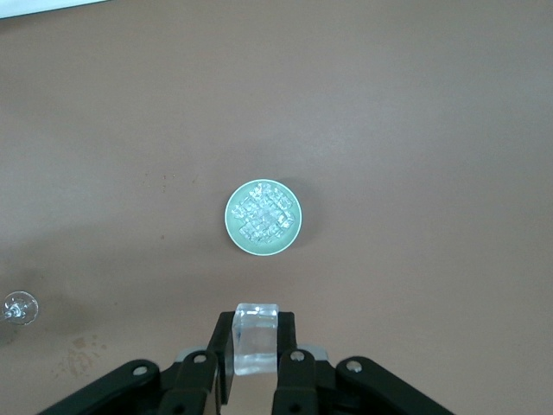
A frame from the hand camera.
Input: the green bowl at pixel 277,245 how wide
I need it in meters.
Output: Approximately 0.135 m.
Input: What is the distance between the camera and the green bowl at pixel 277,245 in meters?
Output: The green bowl at pixel 277,245 sits about 0.602 m away.
